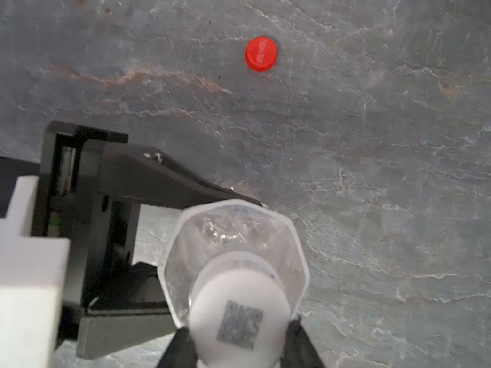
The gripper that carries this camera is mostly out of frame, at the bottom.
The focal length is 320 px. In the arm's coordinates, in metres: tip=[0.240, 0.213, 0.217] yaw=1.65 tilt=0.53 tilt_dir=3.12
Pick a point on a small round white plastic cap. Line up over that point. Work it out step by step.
Small round white plastic cap: pixel (238, 301)
Where the gripper would land: (224, 240)
Offset right in the picture ≈ 0.000 m
Offset up in the picture ≈ 0.015 m, ignoring height (the point only appears below the landing spot because of the viewpoint)
Picture right, in the arm's axes = (cos(yaw), sin(yaw)) = (cos(1.65), sin(1.65)) = (-0.079, 0.997)
Picture up, in the arm's axes = (-sin(yaw), cos(yaw)) = (-0.997, -0.079)
Move = offset right × picture right + offset up × picture up = 0.000 × (-0.079, 0.997) + 0.015 × (-0.997, -0.079) = (-0.015, -0.001) m
New position = tip + move = (0.240, 0.213) + (-0.015, -0.001) = (0.225, 0.212) m
Length of the move = √((-0.015)² + (-0.001)²) = 0.015 m
Lined up before moving (within 0.02 m)? 0.015 < 0.02, so yes
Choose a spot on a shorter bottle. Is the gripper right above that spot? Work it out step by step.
Shorter bottle: pixel (231, 265)
Where the gripper would land: (224, 240)
Offset right in the picture ≈ -0.002 m
Offset up in the picture ≈ 0.023 m, ignoring height (the point only appears below the landing spot because of the viewpoint)
Picture right, in the arm's axes = (cos(yaw), sin(yaw)) = (cos(1.65), sin(1.65)) = (-0.079, 0.997)
Picture up, in the arm's axes = (-sin(yaw), cos(yaw)) = (-0.997, -0.079)
Move = offset right × picture right + offset up × picture up = -0.002 × (-0.079, 0.997) + 0.023 × (-0.997, -0.079) = (-0.023, -0.004) m
New position = tip + move = (0.240, 0.213) + (-0.023, -0.004) = (0.217, 0.209) m
Length of the move = √((-0.023)² + (-0.004)²) = 0.023 m
Lined up (within 0.02 m)? 0.023 ≥ 0.02, so no
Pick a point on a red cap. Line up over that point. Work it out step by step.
Red cap: pixel (259, 50)
Where the gripper would land: (224, 240)
Offset right in the picture ≈ 0.032 m
Offset up in the picture ≈ 0.166 m
Picture right, in the arm's axes = (cos(yaw), sin(yaw)) = (cos(1.65), sin(1.65)) = (-0.079, 0.997)
Picture up, in the arm's axes = (-sin(yaw), cos(yaw)) = (-0.997, -0.079)
Move = offset right × picture right + offset up × picture up = 0.032 × (-0.079, 0.997) + 0.166 × (-0.997, -0.079) = (-0.168, 0.019) m
New position = tip + move = (0.240, 0.213) + (-0.168, 0.019) = (0.072, 0.232) m
Length of the move = √((-0.168)² + 0.019²) = 0.169 m
Lined up before moving (within 0.02 m)? 0.169 ≥ 0.02, so no
